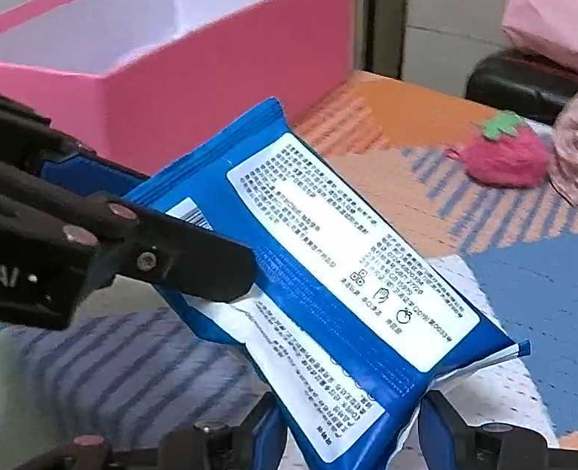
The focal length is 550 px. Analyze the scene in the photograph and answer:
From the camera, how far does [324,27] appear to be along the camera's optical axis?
16.07 inches

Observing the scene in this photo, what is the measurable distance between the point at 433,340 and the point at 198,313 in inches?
2.49

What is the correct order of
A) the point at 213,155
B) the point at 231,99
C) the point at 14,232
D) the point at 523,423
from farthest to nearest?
the point at 231,99 > the point at 523,423 > the point at 213,155 > the point at 14,232

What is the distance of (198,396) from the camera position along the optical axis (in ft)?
0.74

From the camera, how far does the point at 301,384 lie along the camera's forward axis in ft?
0.44

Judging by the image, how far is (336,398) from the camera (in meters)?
0.13

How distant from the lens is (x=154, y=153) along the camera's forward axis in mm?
284

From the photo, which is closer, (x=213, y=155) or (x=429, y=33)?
(x=213, y=155)

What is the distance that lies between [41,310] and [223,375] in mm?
150

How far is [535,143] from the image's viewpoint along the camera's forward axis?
33.2cm

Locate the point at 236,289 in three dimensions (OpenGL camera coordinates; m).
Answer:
(-0.014, -0.014, -0.144)

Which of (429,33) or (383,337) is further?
(429,33)

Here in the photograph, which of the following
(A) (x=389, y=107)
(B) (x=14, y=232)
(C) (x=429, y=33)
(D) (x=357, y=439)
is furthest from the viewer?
(C) (x=429, y=33)

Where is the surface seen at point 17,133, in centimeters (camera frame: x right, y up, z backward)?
(-8.6, 3.3, -15.7)

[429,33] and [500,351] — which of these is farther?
[429,33]

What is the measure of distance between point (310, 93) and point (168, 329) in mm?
237

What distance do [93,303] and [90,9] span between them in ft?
0.96

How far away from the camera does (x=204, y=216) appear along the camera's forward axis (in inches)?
6.39

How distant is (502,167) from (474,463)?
0.28m

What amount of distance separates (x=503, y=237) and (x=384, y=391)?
0.665 ft

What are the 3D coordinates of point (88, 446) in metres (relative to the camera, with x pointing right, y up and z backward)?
(-0.035, -0.035, -0.086)

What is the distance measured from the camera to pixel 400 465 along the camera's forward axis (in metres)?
0.19

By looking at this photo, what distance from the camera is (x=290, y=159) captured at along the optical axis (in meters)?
0.17
